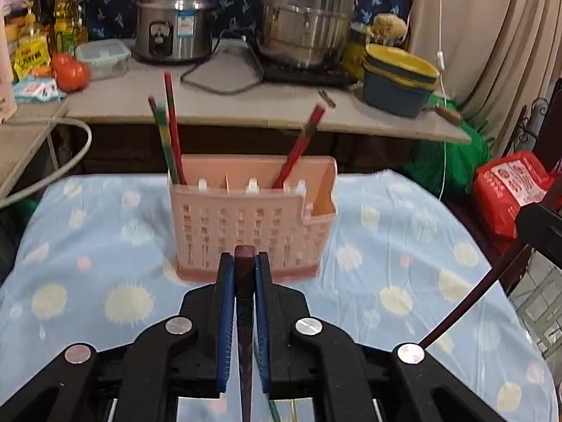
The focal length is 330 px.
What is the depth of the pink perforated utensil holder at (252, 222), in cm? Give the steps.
Physical size ≈ 17.7 cm
Edges: (172, 218), (334, 218)
Apparent size = 334 − 172 = 162 px
Distance from the camera = focal length × physical size / apparent size = 330 × 17.7 / 162 = 36.1 cm
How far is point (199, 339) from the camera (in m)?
0.08
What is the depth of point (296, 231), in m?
0.36
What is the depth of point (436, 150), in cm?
92.5
